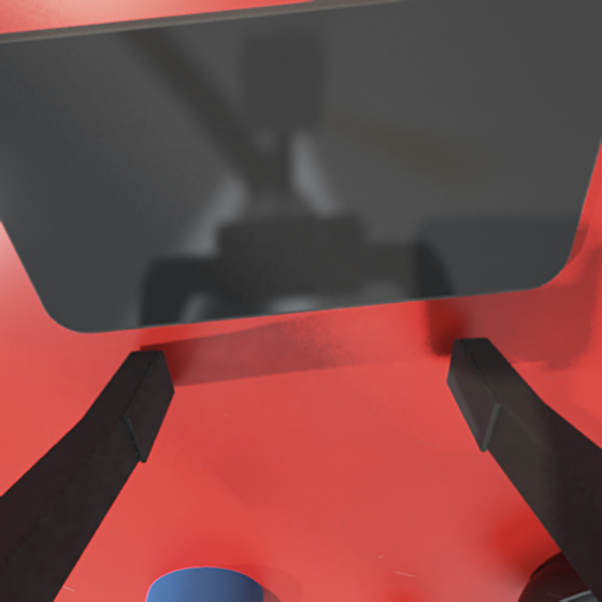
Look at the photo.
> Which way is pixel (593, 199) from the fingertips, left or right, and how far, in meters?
Right: 0.082 meters.
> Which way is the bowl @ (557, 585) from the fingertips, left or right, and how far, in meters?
Right: 0.122 meters.
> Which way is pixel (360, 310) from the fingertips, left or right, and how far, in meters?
Right: 0.017 meters.
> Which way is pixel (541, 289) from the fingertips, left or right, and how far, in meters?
Right: 0.076 meters.
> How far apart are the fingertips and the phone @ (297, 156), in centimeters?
Approx. 6.8 centimeters.
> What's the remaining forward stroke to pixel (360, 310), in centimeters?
Approx. 0.5 centimeters.
